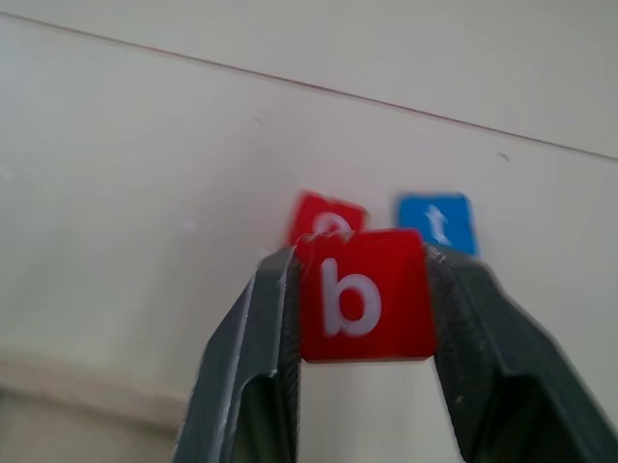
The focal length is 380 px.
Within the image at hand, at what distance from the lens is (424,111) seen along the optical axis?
0.190 meters

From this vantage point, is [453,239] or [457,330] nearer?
[457,330]

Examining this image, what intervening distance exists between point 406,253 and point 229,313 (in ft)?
0.145

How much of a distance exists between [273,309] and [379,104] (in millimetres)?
152

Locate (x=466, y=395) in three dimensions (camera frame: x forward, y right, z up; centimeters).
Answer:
(6.6, 2.9, -2.9)

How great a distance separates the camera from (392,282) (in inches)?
3.53

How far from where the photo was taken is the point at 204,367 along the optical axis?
6.1 cm

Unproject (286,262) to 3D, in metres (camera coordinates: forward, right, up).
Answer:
(0.085, -0.004, -0.007)

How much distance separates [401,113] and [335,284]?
128 millimetres

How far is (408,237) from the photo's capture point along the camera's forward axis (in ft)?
0.300

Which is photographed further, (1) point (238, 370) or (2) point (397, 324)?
(2) point (397, 324)

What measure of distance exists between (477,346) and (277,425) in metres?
0.036

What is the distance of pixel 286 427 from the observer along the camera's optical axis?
0.065 metres

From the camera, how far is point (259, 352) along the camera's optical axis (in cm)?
6.2

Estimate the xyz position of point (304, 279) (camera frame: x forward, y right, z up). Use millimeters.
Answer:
(94, 0, -12)

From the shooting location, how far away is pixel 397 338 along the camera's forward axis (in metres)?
0.086

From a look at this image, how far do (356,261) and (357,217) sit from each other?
0.213ft

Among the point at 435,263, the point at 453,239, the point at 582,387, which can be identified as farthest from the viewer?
the point at 453,239

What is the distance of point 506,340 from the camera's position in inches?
2.40

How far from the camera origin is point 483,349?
61 mm

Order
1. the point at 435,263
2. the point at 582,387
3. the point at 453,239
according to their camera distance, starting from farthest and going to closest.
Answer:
the point at 453,239
the point at 435,263
the point at 582,387

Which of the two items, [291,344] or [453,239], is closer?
[291,344]

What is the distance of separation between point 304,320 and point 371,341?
0.016 meters
